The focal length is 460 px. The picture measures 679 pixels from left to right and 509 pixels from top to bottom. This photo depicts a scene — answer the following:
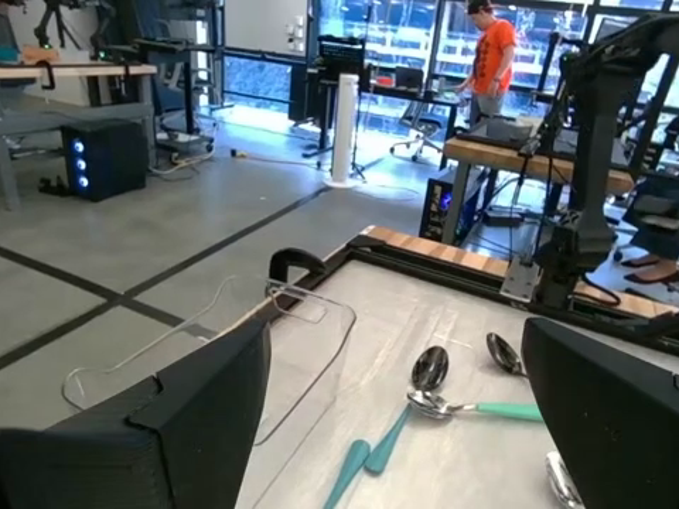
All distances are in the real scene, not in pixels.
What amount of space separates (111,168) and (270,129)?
2.483m

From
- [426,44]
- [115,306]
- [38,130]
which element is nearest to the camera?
[115,306]

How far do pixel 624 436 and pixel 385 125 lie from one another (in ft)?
16.140

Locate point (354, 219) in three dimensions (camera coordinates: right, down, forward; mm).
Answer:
(110, -247, 3287)

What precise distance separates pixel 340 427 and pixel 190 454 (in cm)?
46.1

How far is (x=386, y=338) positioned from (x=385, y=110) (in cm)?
437.9

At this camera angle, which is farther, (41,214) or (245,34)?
(245,34)

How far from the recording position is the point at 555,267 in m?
0.721

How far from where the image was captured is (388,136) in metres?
4.817

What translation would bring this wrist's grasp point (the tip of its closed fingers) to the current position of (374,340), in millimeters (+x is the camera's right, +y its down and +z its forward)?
(36, 101, 539)

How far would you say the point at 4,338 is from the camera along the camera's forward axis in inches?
73.30

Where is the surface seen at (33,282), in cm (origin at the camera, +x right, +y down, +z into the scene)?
(-147.7, 13.4, 224.6)

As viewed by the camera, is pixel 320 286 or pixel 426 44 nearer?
pixel 320 286

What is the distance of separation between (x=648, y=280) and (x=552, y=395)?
278.8 cm

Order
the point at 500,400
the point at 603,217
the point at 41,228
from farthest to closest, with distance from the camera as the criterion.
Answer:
1. the point at 41,228
2. the point at 603,217
3. the point at 500,400

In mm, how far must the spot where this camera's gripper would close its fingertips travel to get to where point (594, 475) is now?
48

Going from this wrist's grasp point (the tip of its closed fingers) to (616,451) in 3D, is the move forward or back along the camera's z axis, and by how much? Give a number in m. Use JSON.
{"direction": "back", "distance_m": 0.036}

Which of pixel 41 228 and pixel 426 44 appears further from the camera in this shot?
pixel 426 44

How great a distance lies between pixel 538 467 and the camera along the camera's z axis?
46.8cm

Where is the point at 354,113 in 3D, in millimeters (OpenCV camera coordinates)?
(123, -1128, 3684)

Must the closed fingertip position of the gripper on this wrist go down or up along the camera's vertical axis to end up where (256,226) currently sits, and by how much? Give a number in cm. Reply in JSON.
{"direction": "up", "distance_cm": 20.2}

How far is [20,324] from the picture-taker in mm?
1952

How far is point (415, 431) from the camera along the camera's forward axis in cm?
50.0

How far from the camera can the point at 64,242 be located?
2645 millimetres

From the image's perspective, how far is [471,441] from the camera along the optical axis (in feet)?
1.619

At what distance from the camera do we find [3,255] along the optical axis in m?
2.457

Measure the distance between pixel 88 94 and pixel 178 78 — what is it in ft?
3.757
